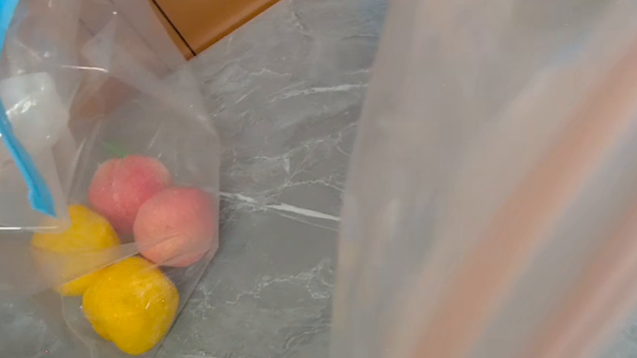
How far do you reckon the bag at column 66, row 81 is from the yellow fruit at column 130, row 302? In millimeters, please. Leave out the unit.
148

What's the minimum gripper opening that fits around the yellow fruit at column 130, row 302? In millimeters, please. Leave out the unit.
61

